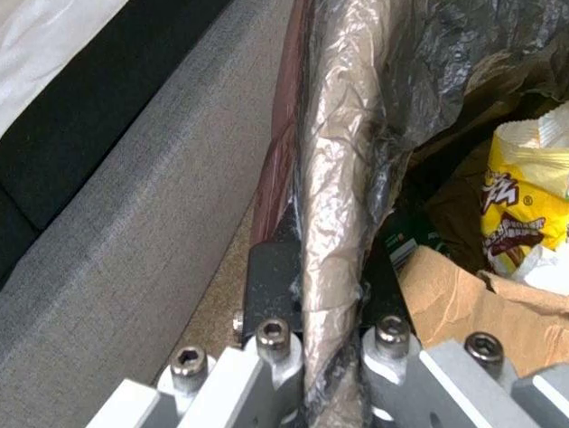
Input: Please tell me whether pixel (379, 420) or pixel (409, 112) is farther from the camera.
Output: pixel (409, 112)
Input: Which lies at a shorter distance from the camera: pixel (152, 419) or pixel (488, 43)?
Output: pixel (152, 419)
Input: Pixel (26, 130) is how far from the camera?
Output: approx. 29.2 centimetres
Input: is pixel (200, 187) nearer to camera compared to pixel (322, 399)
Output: no
